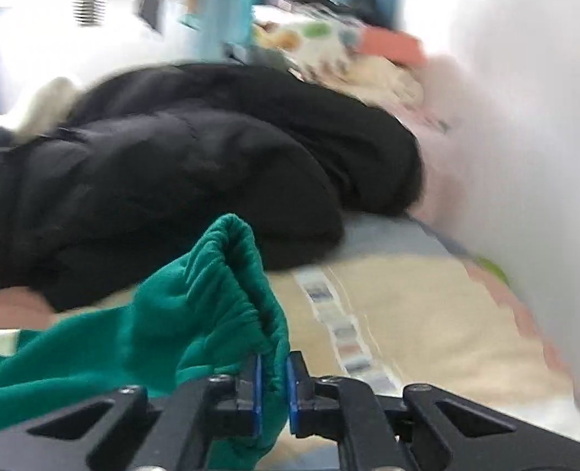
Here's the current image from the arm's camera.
For pixel [306, 208] and pixel [188, 428], which is farther from the camera?
=> pixel [306, 208]
For pixel [124, 32] and pixel [274, 335], which is farther from the camera?
=> pixel [124, 32]
Quick one: depth of pixel [41, 195], in m? Roughly is fine.
=> roughly 0.25m
Depth estimate for pixel [323, 292], please. Answer in m. Roughly is fine.
=> roughly 0.29m
